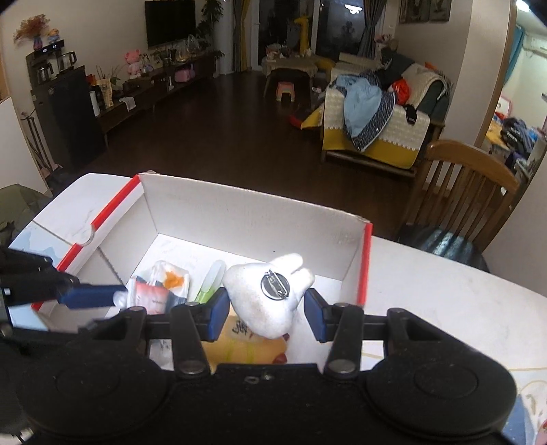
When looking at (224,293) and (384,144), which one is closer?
(224,293)

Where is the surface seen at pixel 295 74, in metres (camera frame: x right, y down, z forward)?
(0.335, -1.972, 2.702)

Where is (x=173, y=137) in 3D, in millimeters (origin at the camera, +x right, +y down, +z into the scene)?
(-871, -885, 2118)

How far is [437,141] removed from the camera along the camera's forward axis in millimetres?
626

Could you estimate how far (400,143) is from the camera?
143.5cm

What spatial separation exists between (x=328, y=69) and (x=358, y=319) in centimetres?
415.9

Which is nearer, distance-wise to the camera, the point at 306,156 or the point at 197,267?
the point at 197,267

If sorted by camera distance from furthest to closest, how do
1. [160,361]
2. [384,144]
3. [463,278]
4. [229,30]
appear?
1. [229,30]
2. [384,144]
3. [463,278]
4. [160,361]

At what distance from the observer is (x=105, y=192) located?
433 millimetres

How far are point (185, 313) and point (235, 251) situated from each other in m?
0.247

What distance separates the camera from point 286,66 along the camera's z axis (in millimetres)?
2533

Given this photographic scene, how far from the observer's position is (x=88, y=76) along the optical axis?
164.4 centimetres

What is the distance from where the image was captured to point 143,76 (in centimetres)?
232.8

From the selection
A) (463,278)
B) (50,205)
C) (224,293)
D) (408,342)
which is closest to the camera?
(408,342)

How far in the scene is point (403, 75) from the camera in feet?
5.113

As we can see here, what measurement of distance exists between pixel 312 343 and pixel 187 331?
0.222 m

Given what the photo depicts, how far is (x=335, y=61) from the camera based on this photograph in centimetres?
350.6

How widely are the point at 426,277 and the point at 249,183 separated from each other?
1426mm

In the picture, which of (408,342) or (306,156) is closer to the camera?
(408,342)

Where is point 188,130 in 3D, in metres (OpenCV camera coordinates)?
(-0.764, -0.984, 2.205)

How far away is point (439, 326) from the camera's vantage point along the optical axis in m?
0.266

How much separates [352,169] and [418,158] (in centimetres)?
52.3

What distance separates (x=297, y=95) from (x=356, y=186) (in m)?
1.909
